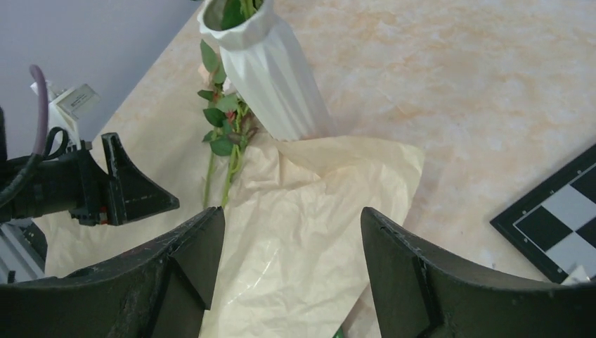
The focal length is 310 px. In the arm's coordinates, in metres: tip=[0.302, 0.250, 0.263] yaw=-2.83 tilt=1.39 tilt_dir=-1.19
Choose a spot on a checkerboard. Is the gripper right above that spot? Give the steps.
Checkerboard: at (547, 223)
Where the gripper would land: (353, 281)
Offset right in the picture ≈ 0.197 m
Offset up in the picture ≈ 0.049 m
Picture right, in the arm's axes = (cos(yaw), sin(yaw)) = (cos(-2.83), sin(-2.83)) = (-0.952, -0.307)
Picture up, in the arm's axes = (-sin(yaw), cos(yaw)) = (0.307, -0.952)
Move = offset right · picture right + offset up · picture up = 0.197 · (-0.952, -0.307) + 0.049 · (0.307, -0.952) = (-0.173, -0.107) m
Goal = tip + move = (0.302, 0.250) + (-0.173, -0.107) = (0.129, 0.143) m
Length of the move = √((-0.173)² + (-0.107)²) = 0.203 m
Lined up (within 0.02 m)? 0.203 ≥ 0.02, so no
